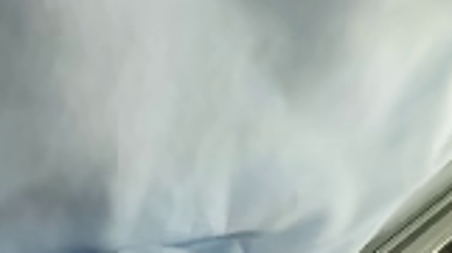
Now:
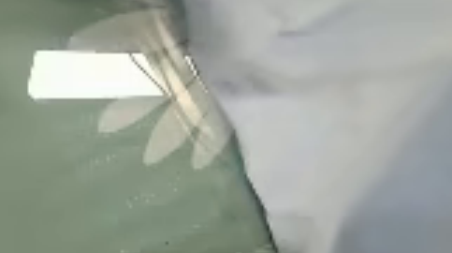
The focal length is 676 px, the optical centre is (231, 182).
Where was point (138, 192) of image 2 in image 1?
out of view
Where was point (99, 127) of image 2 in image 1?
out of view
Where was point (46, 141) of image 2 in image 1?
out of view
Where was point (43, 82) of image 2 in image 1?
out of view
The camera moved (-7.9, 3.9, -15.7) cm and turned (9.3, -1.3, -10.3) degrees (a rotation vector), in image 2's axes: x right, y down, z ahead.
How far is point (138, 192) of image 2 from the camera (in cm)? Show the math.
In image 1: out of view, so can't triangulate
Depth ≈ 21.3 cm
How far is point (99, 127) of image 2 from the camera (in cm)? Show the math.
In image 1: out of view, so can't triangulate
Depth ≈ 18.7 cm
